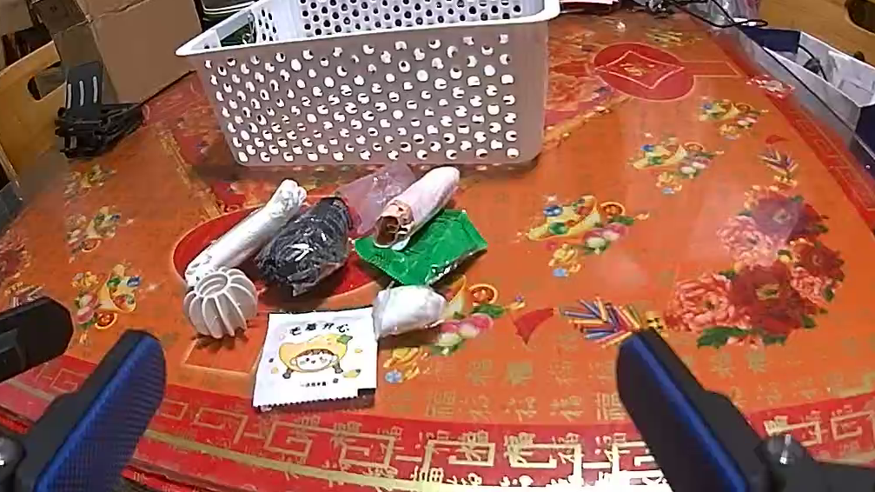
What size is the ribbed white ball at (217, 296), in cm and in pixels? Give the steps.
Actual span ≈ 4.1 cm
Edges: (206, 275), (239, 335)
Span in the image = √((239 − 206)² + (335 − 275)²) = 68 px
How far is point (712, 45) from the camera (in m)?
0.587
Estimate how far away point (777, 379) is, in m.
0.207
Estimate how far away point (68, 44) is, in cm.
64.1
